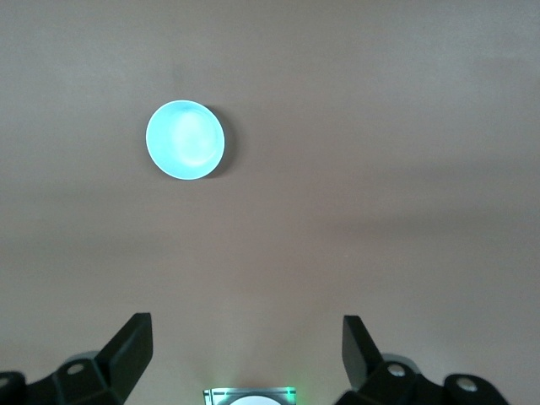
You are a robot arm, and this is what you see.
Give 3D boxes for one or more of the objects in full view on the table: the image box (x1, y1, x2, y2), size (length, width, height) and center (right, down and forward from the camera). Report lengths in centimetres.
light blue bowl: [146, 100, 224, 180], [12.0, 11.8, 2.6], [-13.5, -9.9, 52.8] cm

